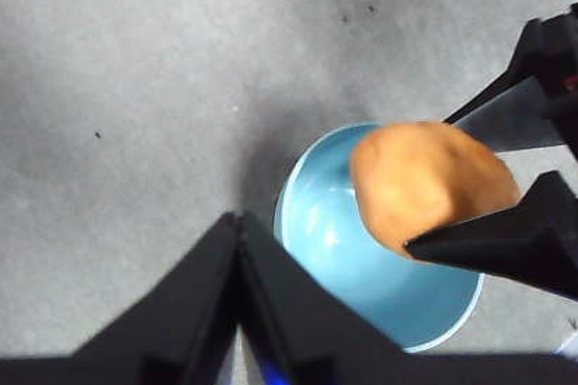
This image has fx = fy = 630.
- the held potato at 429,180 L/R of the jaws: right
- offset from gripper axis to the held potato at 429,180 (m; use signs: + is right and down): [0.080, 0.052]
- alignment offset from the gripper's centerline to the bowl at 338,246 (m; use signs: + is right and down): [0.060, 0.142]
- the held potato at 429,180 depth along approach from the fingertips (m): 0.135
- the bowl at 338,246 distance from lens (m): 0.382
